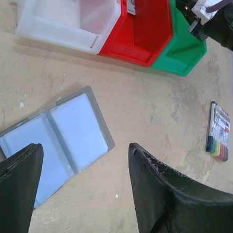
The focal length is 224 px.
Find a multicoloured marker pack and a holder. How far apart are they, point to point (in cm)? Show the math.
Multicoloured marker pack: pixel (219, 131), depth ~ 59.8 cm
Holder: pixel (84, 149), depth ~ 30.8 cm
Difference across the image ~ 34.6 cm
Depth difference = 59.8 - 30.8 = 29.0 cm
Total distance = sqrt(difference across the image**2 + depth difference**2) = sqrt(34.6**2 + 29.0**2) = 45.1 cm
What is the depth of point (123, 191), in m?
0.372
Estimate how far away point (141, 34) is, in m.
0.407
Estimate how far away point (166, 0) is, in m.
0.368
